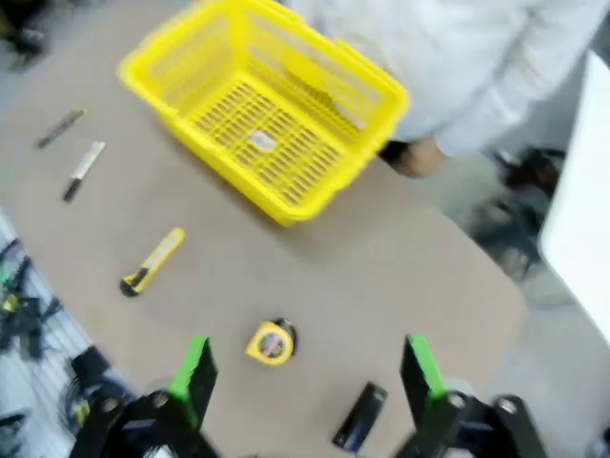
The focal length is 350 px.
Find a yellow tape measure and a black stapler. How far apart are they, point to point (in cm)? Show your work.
Yellow tape measure: pixel (271, 342), depth ≈ 50.4 cm
Black stapler: pixel (360, 417), depth ≈ 47.1 cm
Offset across the image ≈ 17.7 cm
Depth offset = 50.4 − 47.1 = 3.3 cm
Distance = √(offset across the image² + depth offset²) = √(17.7² + 3.3²) = 18.0 cm
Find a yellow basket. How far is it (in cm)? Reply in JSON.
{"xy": [262, 114], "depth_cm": 61.4}
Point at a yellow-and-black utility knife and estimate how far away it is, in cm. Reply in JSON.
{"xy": [152, 260], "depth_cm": 52.4}
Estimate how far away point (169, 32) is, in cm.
42.4
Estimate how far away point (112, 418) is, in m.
0.078
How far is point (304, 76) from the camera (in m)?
0.539
